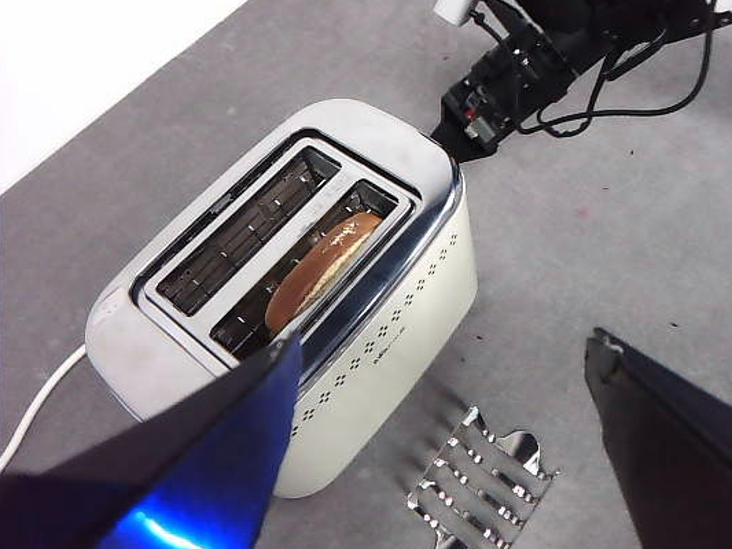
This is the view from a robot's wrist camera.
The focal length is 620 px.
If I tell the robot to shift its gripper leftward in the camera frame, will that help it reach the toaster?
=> Yes
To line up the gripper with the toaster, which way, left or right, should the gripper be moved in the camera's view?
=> Left
